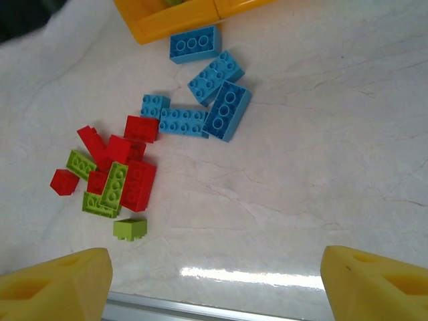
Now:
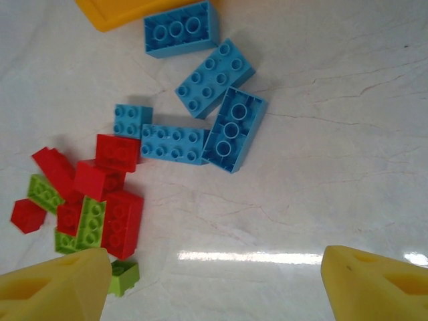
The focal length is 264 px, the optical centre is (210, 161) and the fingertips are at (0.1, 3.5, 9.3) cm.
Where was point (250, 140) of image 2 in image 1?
[238, 120]
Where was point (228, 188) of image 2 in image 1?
[220, 156]
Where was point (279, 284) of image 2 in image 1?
[254, 231]
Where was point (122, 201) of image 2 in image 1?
[140, 166]
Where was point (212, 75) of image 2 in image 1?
[213, 73]
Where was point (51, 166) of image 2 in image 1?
[90, 138]
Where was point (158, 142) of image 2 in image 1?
[172, 120]
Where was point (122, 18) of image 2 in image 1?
[156, 35]
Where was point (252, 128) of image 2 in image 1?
[238, 109]
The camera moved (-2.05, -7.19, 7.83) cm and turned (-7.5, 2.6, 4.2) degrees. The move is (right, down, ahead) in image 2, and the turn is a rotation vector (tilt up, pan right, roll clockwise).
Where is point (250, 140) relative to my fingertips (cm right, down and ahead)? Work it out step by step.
Same point in image 1: (238, 120)
Lens distortion: small
Corrected for the turn = (238, 120) rotated by (7.5, -2.6, -4.2) degrees = (222, 82)
Shift in y = 82 − 140 = -58 px
Pixels from centre = 82 − 161 = -79 px
Depth = (focal length × move down − pixels from centre × move ahead) / shift = (264 × (-7.19) − (-79) × 7.83) / (-58) = (-1898.16 − (-618.57)) / (-58) = -1279.59 / (-58) = 22.1 cm
Right of the camera = (x − centre x) × depth / focal length = (250 − 210) × 22.1 / 264 = 3.3 cm
Down from the camera = (y − centre y) × depth / focal length = (140 − 161) × 22.1 / 264 = -1.8 cm
From the fingertips = (right, down, depth) − fingertips = (3.3, -1.8, 22.1) − (0.1, 3.5, 9.3) = (3.2, -5.3, 12.8) cm
Between the fingers? no
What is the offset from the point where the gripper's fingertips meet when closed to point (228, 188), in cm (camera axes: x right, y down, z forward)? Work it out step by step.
Same point in image 1: (220, 156)
Lens distortion: small
Corrected for the turn = (220, 156) rotated by (7.5, -2.6, -4.2) degrees = (206, 121)
Shift in y = 121 − 188 = -67 px
Pixels from centre = 121 − 161 = -40 px
Depth = (focal length × move down − pixels from centre × move ahead) / shift = (264 × (-7.19) − (-40) × 7.83) / (-67) = (-1898.16 − (-313.2)) / (-67) = -1584.96 / (-67) = 23.7 cm
Right of the camera = (x − centre x) × depth / focal length = (228 − 210) × 23.7 / 264 = 1.6 cm
Down from the camera = (y − centre y) × depth / focal length = (188 − 161) × 23.7 / 264 = 2.4 cm
From the fingertips = (right, down, depth) − fingertips = (1.6, 2.4, 23.7) − (0.1, 3.5, 9.3) = (1.5, -1.1, 14.4) cm
Between the fingers? no
